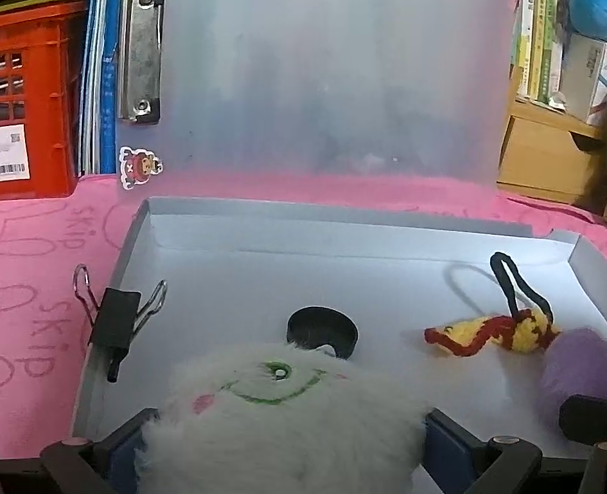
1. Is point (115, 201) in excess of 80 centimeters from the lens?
No
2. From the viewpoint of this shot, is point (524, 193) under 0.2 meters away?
No
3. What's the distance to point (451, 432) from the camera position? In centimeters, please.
11.3 centimeters
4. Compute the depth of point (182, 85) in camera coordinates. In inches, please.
12.5 inches
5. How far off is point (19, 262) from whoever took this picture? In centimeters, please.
24.8 centimeters
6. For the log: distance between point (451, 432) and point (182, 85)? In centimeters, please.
28.7 centimeters
